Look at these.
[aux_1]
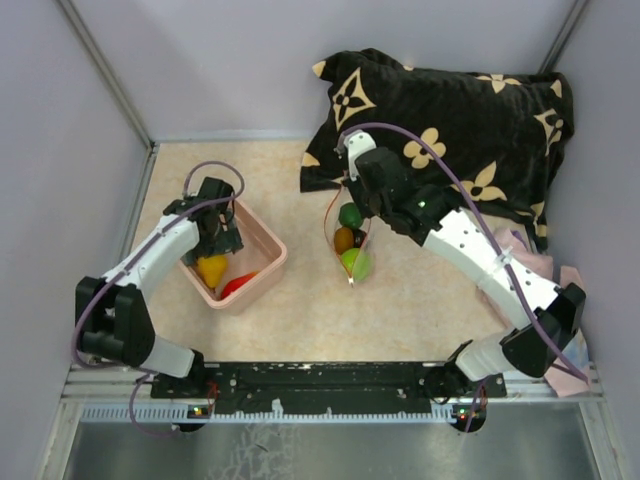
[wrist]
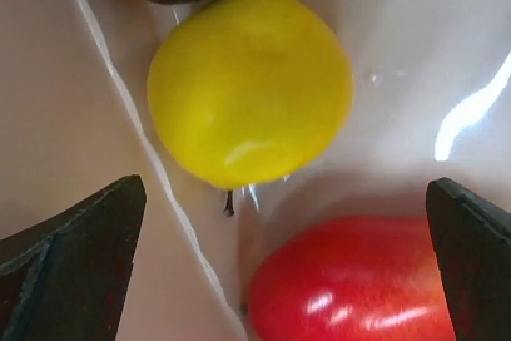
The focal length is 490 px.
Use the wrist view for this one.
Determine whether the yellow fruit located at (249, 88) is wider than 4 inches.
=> No.
